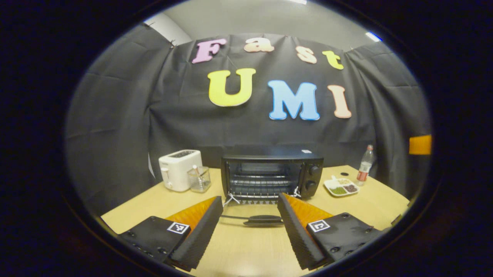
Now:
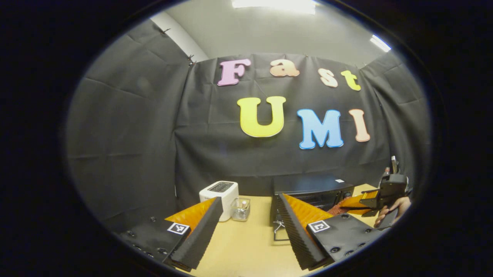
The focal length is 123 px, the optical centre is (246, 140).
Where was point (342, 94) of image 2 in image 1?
[321, 70]
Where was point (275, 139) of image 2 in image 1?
[244, 109]
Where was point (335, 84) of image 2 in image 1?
[313, 60]
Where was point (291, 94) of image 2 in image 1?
[263, 67]
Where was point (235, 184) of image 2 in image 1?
[197, 152]
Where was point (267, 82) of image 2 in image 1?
[240, 57]
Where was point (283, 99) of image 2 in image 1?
[253, 71]
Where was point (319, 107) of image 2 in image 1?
[292, 80]
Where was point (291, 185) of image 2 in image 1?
[247, 151]
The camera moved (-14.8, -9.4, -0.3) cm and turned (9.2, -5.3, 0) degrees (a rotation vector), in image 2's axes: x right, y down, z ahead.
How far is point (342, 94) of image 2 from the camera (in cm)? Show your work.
In image 1: (321, 70)
Lens distortion: too large to triangulate
Depth by eye ≈ 79.5 cm
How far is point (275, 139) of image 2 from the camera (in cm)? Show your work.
In image 1: (244, 109)
Lens distortion: too large to triangulate
Depth by eye ≈ 82.5 cm
